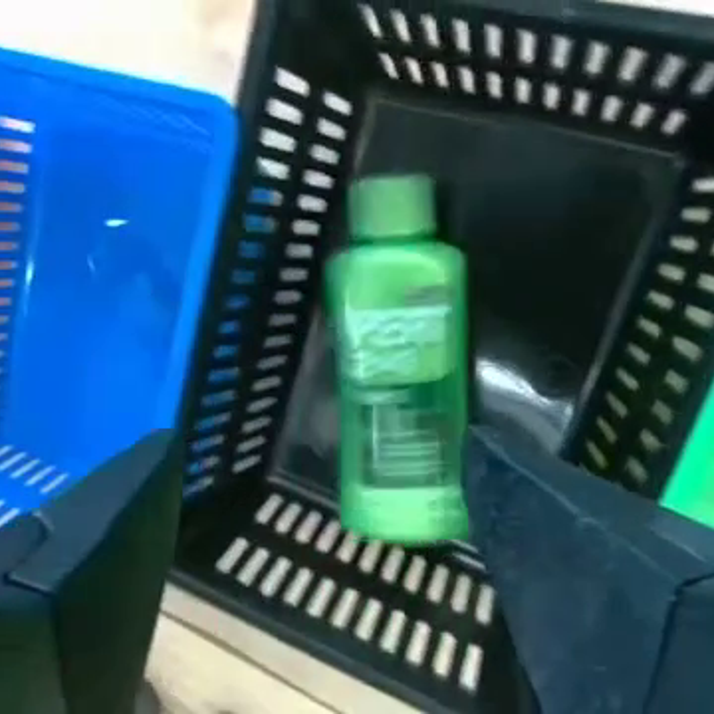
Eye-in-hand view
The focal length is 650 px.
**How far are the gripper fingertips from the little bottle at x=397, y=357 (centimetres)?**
Right now, the little bottle at x=397, y=357 is 6.7 centimetres from the gripper tips.

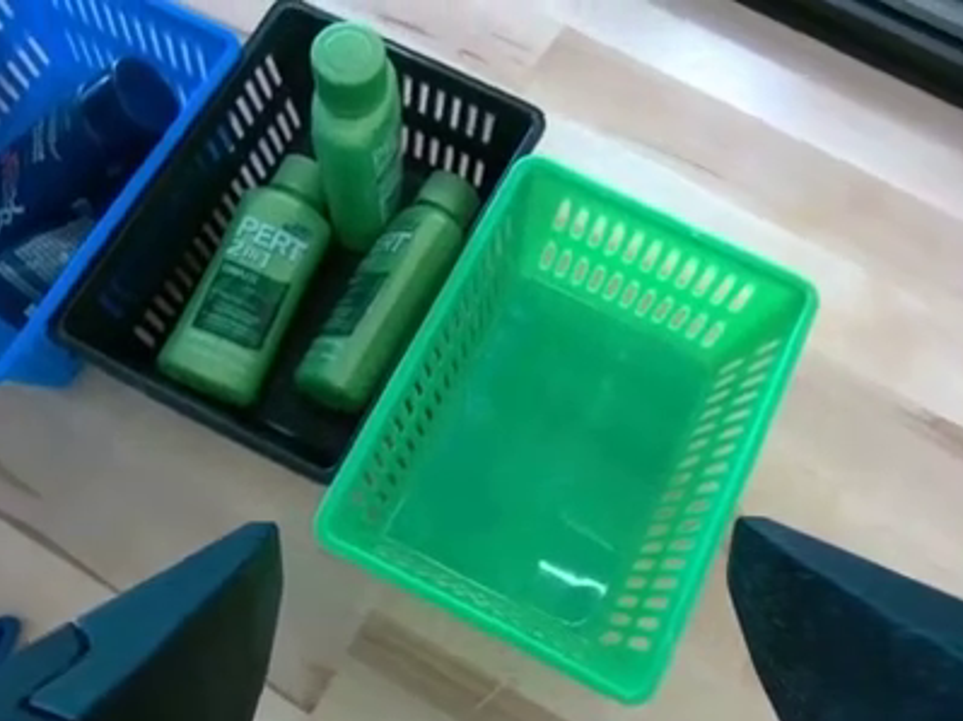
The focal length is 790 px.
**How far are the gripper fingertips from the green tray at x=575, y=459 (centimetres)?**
Right now, the green tray at x=575, y=459 is 19.9 centimetres from the gripper tips.

